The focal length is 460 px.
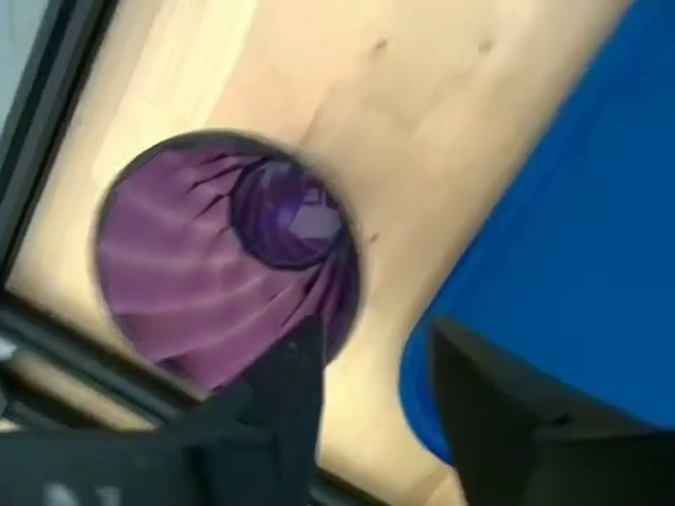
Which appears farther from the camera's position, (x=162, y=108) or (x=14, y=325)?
(x=14, y=325)

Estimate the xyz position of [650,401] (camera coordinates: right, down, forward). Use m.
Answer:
(0.184, 0.087, 0.263)

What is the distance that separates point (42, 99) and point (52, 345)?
0.15m

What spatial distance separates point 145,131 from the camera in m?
0.25

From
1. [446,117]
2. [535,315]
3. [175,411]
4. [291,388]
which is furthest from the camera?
[175,411]

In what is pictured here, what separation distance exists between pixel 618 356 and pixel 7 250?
0.37m

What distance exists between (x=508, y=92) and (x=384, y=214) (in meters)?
0.09

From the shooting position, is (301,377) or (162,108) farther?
(162,108)

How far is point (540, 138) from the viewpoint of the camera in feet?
0.75

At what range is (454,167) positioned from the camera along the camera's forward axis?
0.24 metres

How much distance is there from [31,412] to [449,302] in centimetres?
28.4

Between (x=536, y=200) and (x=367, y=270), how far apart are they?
0.318ft

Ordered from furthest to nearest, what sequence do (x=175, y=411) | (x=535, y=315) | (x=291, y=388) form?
(x=175, y=411) > (x=535, y=315) > (x=291, y=388)

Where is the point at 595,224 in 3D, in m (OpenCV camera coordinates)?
(0.137, -0.015, 0.239)

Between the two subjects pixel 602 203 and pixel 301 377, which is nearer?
pixel 301 377

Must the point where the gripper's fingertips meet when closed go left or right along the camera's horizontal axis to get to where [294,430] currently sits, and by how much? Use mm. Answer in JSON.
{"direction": "left", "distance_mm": 18}

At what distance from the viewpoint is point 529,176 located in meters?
0.23

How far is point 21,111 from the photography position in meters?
0.24

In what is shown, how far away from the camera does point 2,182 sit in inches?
10.04

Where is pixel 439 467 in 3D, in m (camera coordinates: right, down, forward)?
(0.066, 0.139, 0.291)

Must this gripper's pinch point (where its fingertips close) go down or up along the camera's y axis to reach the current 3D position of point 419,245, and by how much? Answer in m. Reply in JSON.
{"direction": "up", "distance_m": 0.024}

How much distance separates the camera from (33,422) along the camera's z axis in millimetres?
304

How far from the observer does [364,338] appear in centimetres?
27.0

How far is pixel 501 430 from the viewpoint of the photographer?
2.77 inches

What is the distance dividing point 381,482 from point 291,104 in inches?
9.58

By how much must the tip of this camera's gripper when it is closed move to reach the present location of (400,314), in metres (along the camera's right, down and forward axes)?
(0.025, 0.015, 0.155)

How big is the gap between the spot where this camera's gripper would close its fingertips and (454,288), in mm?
147
